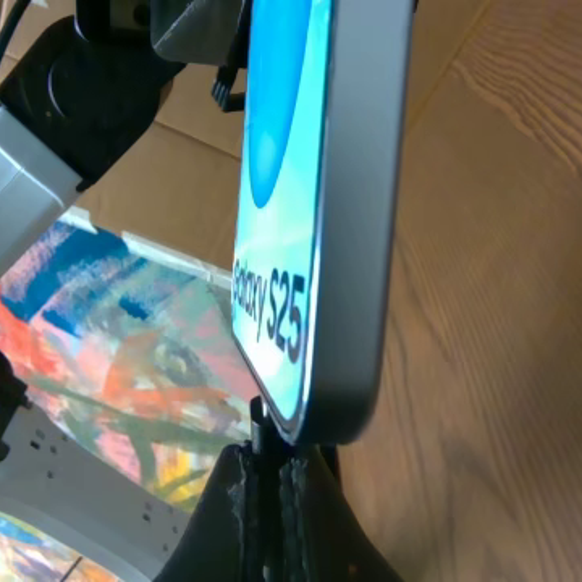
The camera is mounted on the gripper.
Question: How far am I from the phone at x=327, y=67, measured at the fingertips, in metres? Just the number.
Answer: 0.07

